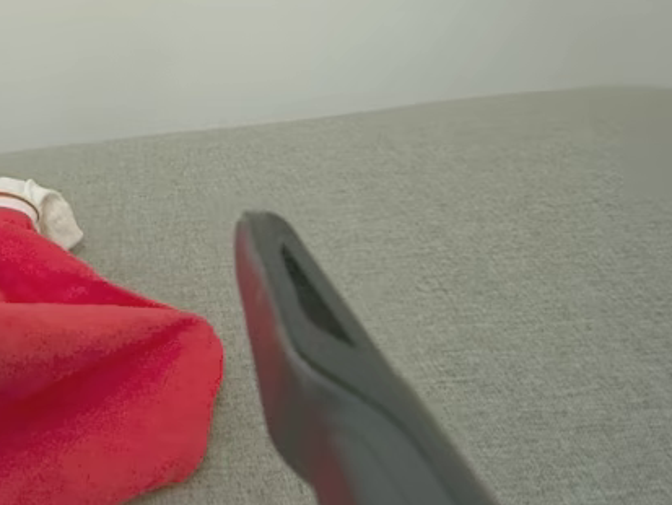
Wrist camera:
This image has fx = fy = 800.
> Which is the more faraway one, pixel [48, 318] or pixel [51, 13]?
Pixel [51, 13].
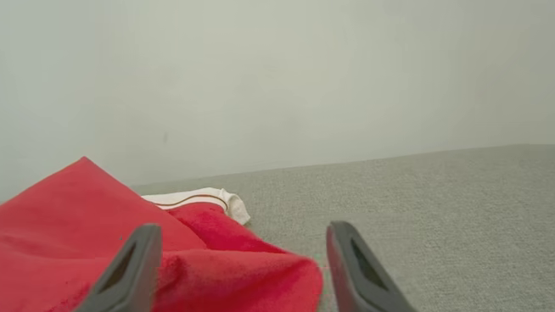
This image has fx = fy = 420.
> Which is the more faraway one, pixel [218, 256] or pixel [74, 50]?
Pixel [74, 50].
